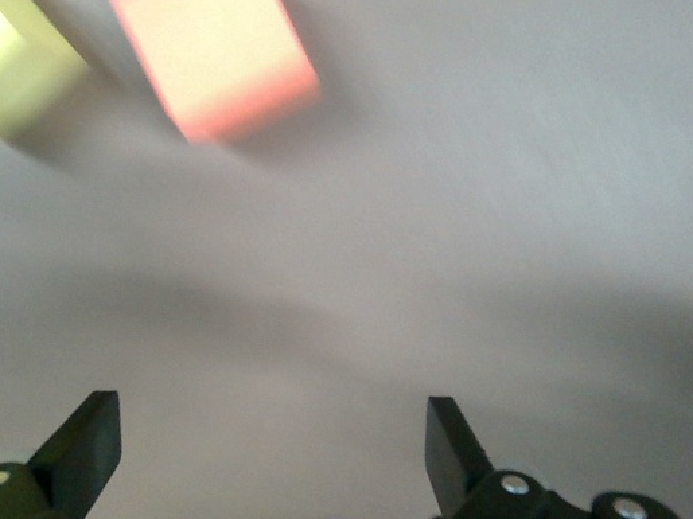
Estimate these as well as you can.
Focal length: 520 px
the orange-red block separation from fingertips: 155 mm
